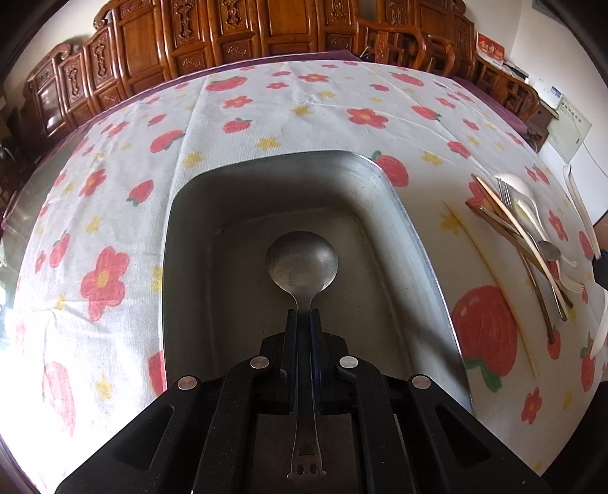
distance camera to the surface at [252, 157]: 21.1 centimeters
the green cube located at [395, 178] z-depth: No green cube visible
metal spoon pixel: [302, 262]
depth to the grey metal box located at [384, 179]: 12.3 centimeters
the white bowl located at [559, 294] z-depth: Can't see any white bowl
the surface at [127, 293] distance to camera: 14.5 centimeters
